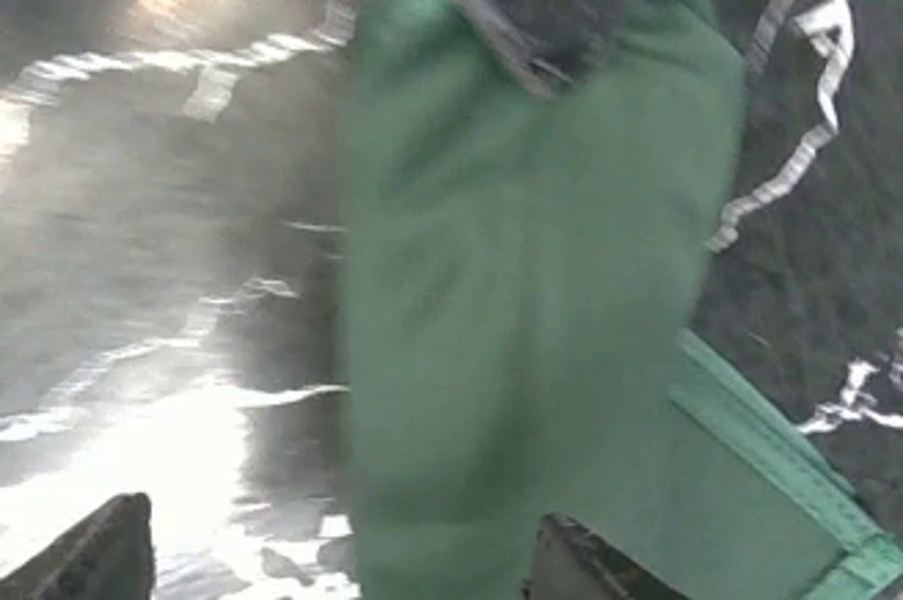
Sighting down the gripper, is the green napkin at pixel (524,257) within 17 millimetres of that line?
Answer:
no
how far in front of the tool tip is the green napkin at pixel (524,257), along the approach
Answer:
6.3 centimetres
